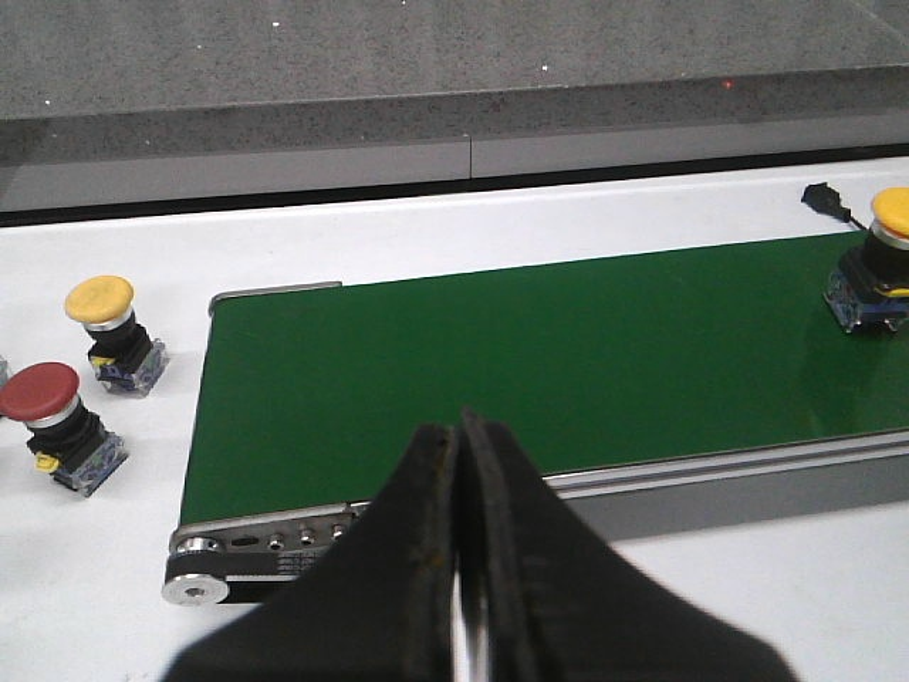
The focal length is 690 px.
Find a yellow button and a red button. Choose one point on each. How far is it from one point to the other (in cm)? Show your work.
Yellow button: pixel (102, 297), depth ≈ 41.4 cm
Red button: pixel (43, 390), depth ≈ 36.3 cm
Gap across the image ≈ 4.9 cm
Depth gap = 41.4 − 36.3 = 5.1 cm
Total distance = √(gap across the image² + depth gap²) = √(4.9² + 5.1²) = 7.1 cm
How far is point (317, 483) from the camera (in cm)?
32.9
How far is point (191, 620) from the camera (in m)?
0.352
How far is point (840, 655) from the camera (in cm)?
33.3
